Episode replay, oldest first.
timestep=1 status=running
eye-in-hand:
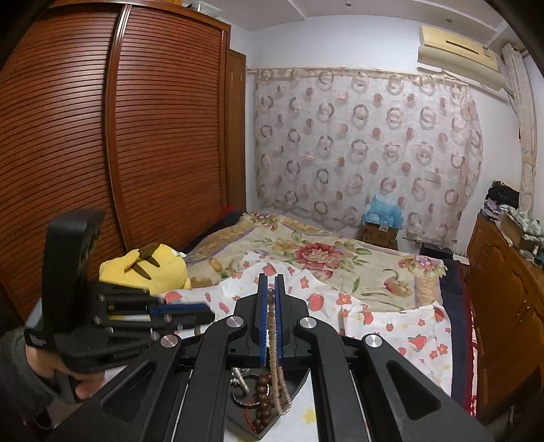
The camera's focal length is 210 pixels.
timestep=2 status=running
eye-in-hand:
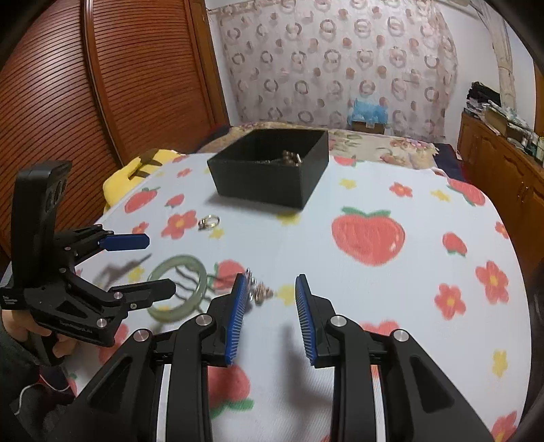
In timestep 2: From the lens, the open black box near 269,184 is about nine inches away.
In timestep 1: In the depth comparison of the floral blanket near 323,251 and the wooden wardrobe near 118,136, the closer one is the wooden wardrobe.
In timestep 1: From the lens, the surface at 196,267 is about thirty-six inches away.
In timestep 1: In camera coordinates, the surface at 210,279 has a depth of thirty-four inches.
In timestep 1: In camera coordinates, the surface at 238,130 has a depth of seventy-seven inches.
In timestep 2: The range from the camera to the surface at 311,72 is sixty-one inches.
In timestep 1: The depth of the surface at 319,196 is eighty inches.
